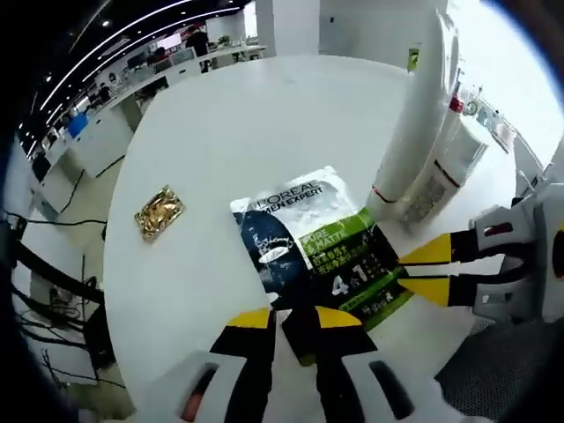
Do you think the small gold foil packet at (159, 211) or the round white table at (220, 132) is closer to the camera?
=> the small gold foil packet
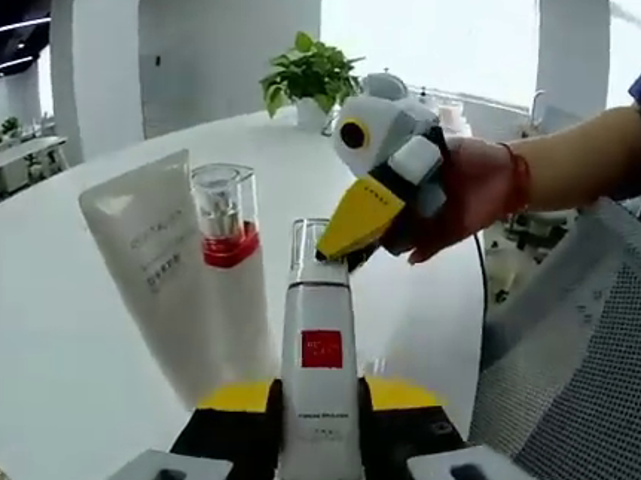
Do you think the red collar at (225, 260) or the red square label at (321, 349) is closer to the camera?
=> the red square label
